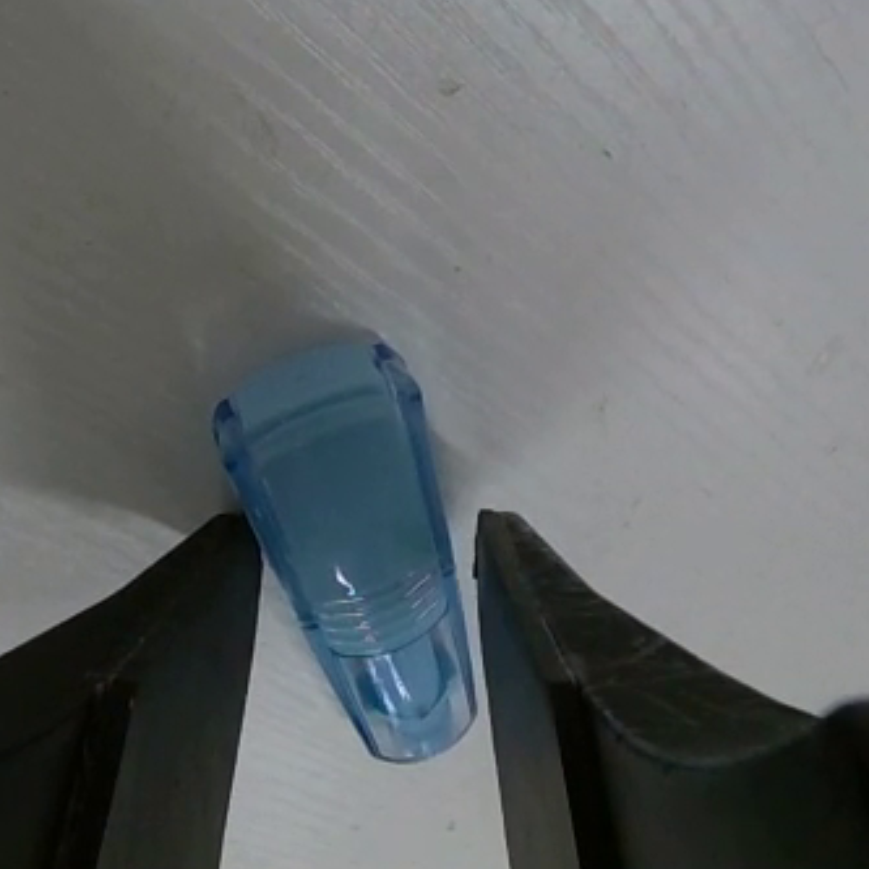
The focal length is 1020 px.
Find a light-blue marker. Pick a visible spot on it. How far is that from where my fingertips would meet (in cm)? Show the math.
Where the fingertips would meet: at (361, 529), depth ≈ 14.9 cm
Light-blue marker: at (348, 546), depth ≈ 13.4 cm
Ahead = object depth - fingertip depth = 13.4 - 14.9 = -1.5 cm
Right of the fingertips ≈ -0.1 cm
Down from the fingertips ≈ 0.1 cm
Distance = √(ahead² + right² + down²) = √((-1.5)² + (-0.1)² + 0.1²) = 1.5 cm
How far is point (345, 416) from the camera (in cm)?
12.7
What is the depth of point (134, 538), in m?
0.14
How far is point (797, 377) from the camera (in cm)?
15.6
